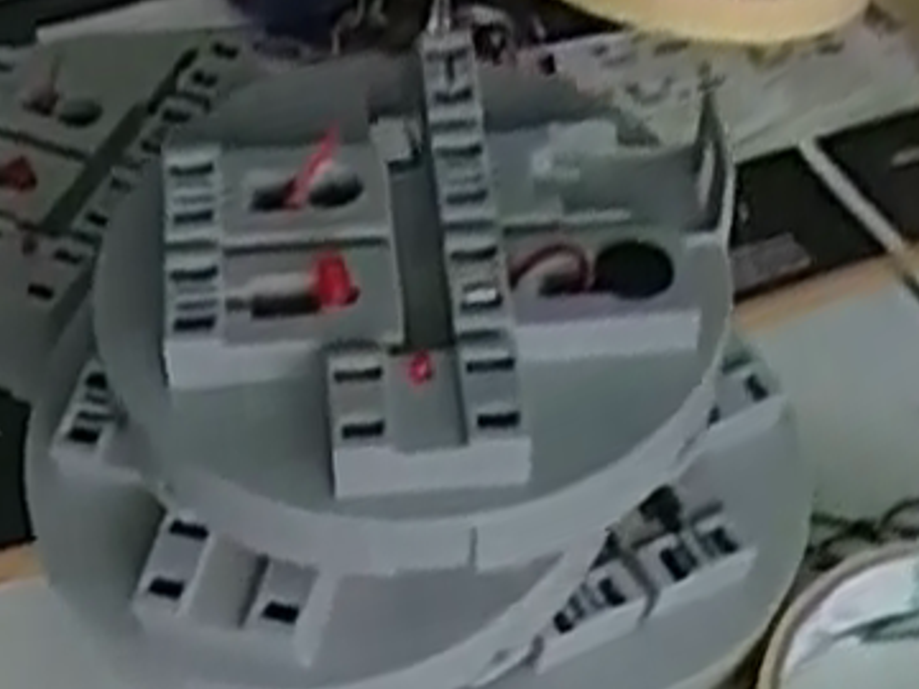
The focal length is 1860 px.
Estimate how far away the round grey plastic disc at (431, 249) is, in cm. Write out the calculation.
Edges: (91, 305), (731, 305)
Real size ≈ 10.3 cm
Size in pixels = 731 - 91 = 640 px
Depth = focal length * real size / size in pixels = 1860 * 10.3 / 640 = 29.9 cm
